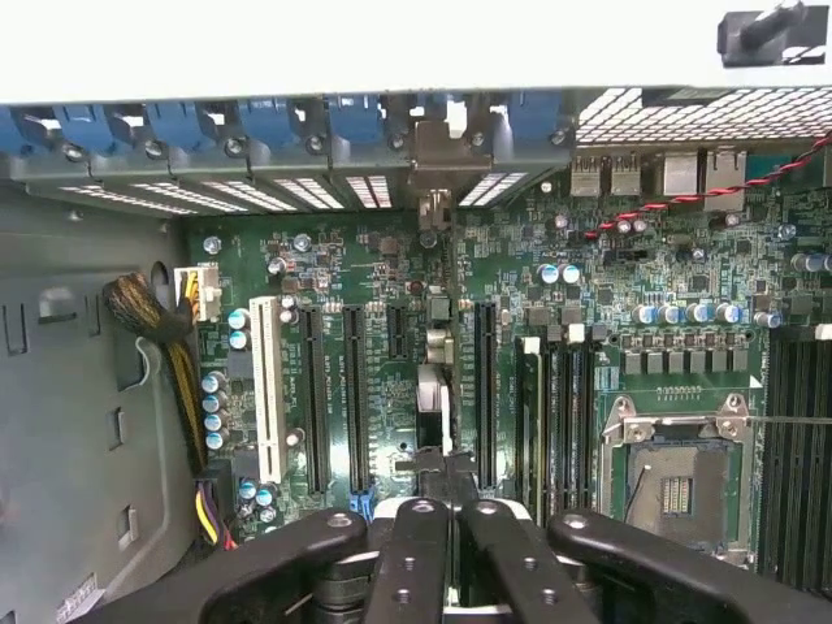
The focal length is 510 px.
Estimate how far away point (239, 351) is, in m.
0.238
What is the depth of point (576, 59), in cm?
8.8
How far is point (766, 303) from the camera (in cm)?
24.5
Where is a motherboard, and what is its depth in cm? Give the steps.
Position in the image: (596, 367)
Edge pixels: (200, 358), (771, 375)
Span in the image = √((771 − 200)² + (375 − 358)²) = 571 px
Actual span ≈ 27.7 cm
Depth = focal length × actual span / span in the image = 510 × 27.7 / 571 = 24.7 cm
